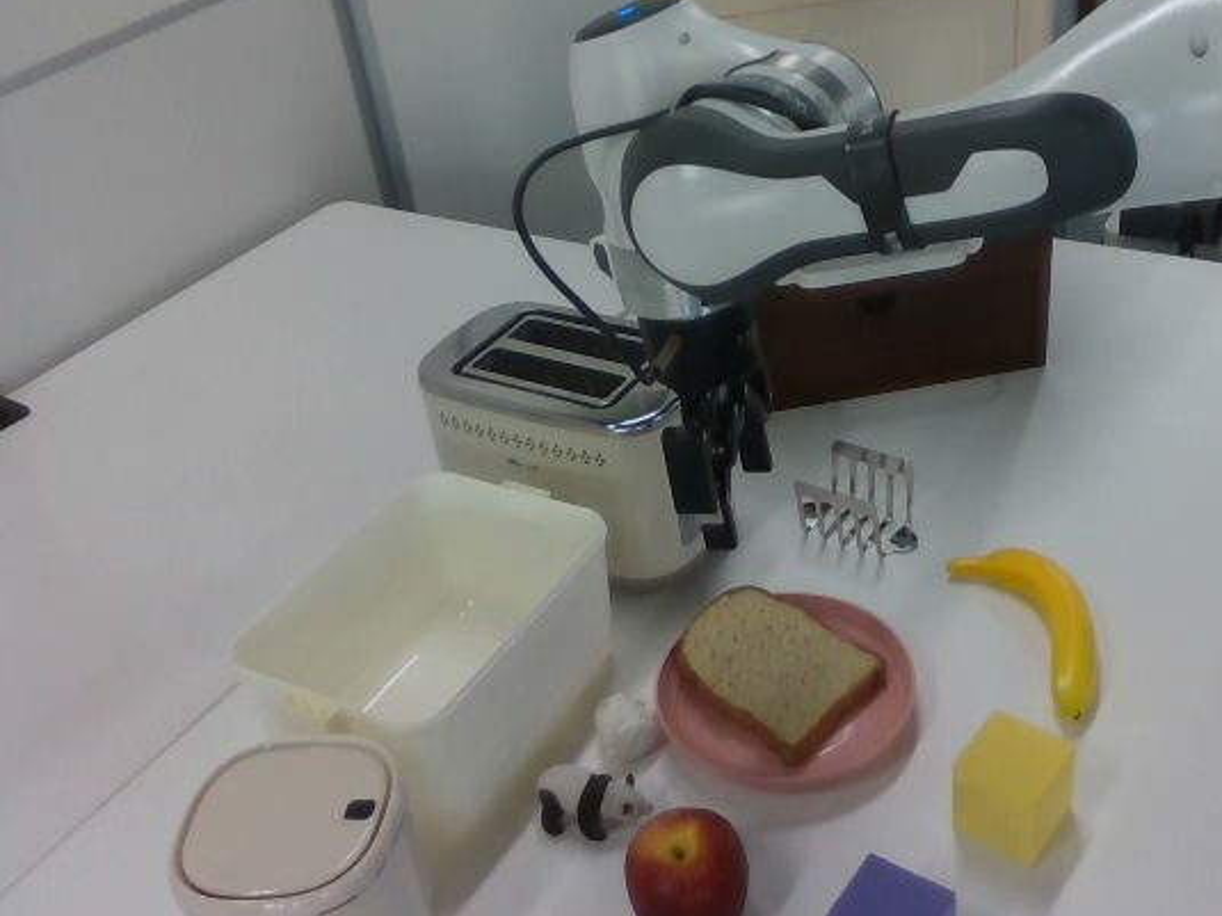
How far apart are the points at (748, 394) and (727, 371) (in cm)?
5.3
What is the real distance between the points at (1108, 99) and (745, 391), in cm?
36.4
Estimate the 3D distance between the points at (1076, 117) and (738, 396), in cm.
36.4
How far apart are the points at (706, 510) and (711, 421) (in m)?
0.056
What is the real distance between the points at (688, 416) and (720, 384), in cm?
3.1
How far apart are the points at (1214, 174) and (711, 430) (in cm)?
36.2
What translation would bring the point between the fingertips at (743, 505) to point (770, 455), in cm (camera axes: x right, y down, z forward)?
2.0, -3.3, 2.6
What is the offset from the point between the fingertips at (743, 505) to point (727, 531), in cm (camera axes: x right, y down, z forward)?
-1.1, 1.2, -5.1
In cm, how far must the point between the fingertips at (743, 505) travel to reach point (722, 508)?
6.1
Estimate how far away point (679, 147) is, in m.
0.677
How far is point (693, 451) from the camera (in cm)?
85.1
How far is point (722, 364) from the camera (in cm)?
85.9
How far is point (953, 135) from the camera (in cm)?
62.5
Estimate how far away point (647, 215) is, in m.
0.689
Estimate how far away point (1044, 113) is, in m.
0.610
